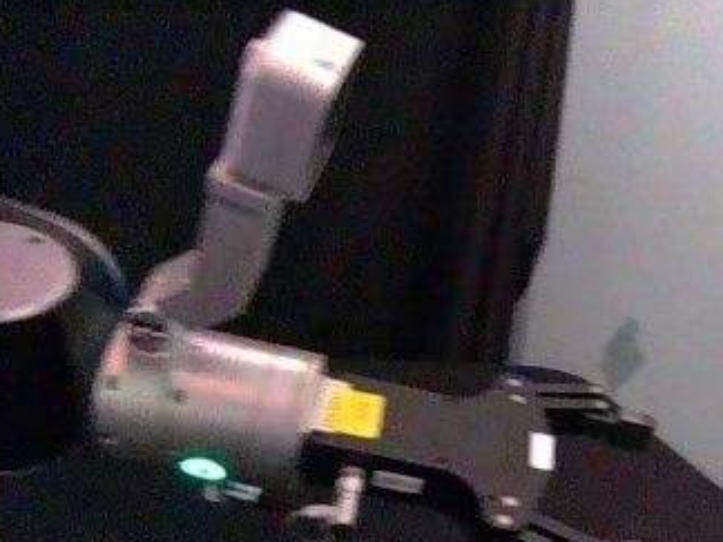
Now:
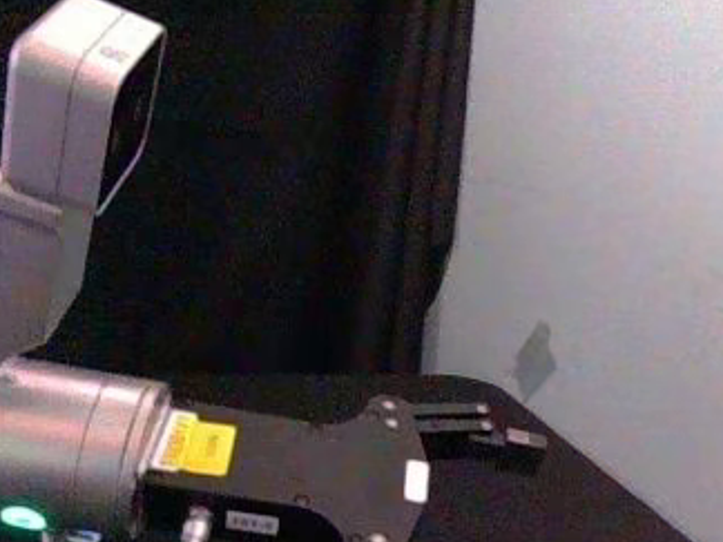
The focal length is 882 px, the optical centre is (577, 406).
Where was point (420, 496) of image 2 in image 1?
[546, 464]
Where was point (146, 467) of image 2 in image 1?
[309, 428]
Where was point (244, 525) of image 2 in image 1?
[390, 483]
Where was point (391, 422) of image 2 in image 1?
[518, 398]
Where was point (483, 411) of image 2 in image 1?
[597, 392]
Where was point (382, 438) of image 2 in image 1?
[511, 412]
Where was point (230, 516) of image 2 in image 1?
[378, 475]
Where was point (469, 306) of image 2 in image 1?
[558, 300]
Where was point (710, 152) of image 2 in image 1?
out of view
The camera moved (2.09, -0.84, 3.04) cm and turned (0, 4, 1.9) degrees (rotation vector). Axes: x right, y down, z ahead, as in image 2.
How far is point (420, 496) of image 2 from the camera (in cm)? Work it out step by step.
Match in image 1: (546, 464)
Lens distortion: small
With the camera's turn undone = (546, 464) rotated by (0, -4, -1.9) degrees = (486, 466)
Disparity in x = 486 − 420 = 66 px
Pixels from centre = 486 − 577 = -91 px
Depth = (focal length × move right − pixels from centre × move ahead) ÷ disparity = (882 × 2.09 − (-91) × 3.04) ÷ 66 = (1843.38 − (-276.64)) ÷ 66 = 2120.02 ÷ 66 = 32.1 cm
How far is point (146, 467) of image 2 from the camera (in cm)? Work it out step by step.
Match in image 1: (309, 428)
Lens distortion: small
With the camera's turn undone = (309, 428) rotated by (0, -4, -1.9) degrees = (241, 439)
Disparity in x = 241 − 146 = 95 px
Pixels from centre = 241 − 577 = -336 px
Depth = (focal length × move right − pixels from centre × move ahead) ÷ disparity = (882 × 2.09 − (-336) × 3.04) ÷ 95 = (1843.38 − (-1021.44)) ÷ 95 = 2864.82 ÷ 95 = 30.2 cm
